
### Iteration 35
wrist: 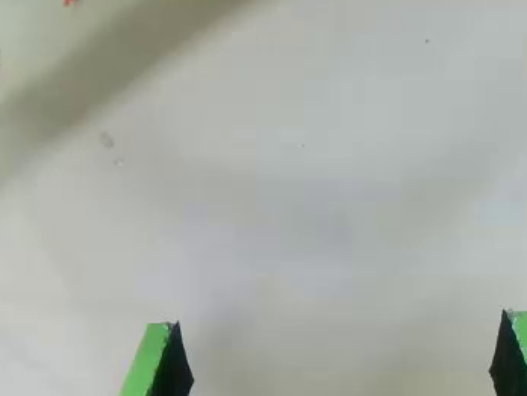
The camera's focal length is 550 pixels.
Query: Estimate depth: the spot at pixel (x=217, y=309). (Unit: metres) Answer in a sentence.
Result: By my estimate, the spot at pixel (x=217, y=309) is 0.24m from the camera.

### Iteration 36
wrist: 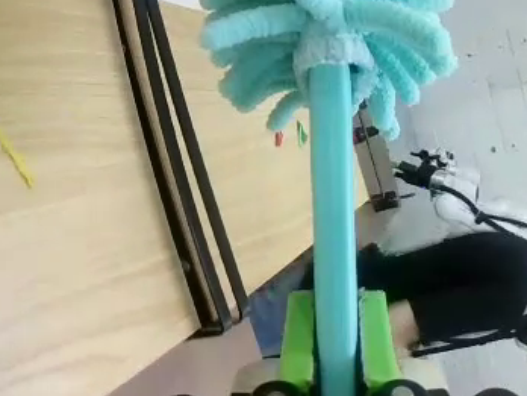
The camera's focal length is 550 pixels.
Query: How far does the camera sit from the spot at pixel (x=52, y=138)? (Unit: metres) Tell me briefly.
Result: The depth of the spot at pixel (x=52, y=138) is 0.23m.
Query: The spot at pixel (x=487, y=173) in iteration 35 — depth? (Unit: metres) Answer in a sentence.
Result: From the lens, the spot at pixel (x=487, y=173) in iteration 35 is about 0.22m away.
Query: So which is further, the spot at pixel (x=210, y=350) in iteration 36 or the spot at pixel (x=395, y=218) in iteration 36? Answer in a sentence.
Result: Between the spot at pixel (x=395, y=218) in iteration 36 and the spot at pixel (x=210, y=350) in iteration 36, the one that lies farther from the camera is the spot at pixel (x=395, y=218) in iteration 36.
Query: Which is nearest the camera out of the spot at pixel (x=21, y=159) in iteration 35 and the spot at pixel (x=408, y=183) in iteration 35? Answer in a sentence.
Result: Looking at the spot at pixel (x=21, y=159) in iteration 35 and the spot at pixel (x=408, y=183) in iteration 35, what sits nearer the lens is the spot at pixel (x=408, y=183) in iteration 35.
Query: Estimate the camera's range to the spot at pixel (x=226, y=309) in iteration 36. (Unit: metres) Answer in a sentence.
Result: The distance from the camera to the spot at pixel (x=226, y=309) in iteration 36 is 0.29m.
